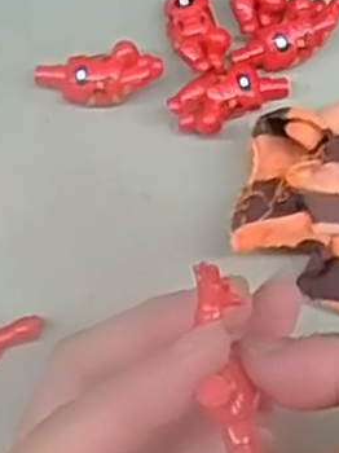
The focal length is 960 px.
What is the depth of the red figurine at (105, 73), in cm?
32.5
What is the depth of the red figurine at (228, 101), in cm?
32.0
